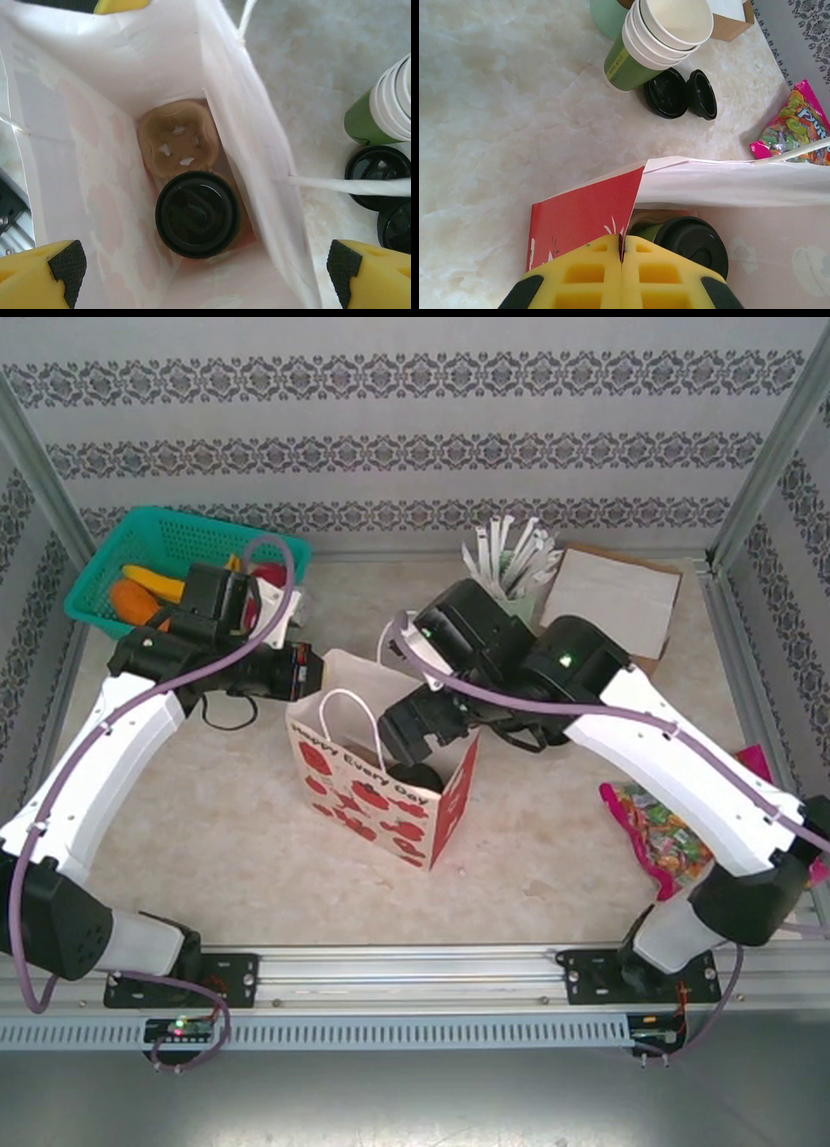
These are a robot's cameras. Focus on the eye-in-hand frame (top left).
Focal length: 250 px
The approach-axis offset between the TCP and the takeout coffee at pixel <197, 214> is 14 cm.
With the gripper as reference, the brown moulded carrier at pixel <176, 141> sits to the left.
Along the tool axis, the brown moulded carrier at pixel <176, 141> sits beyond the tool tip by 27 cm.
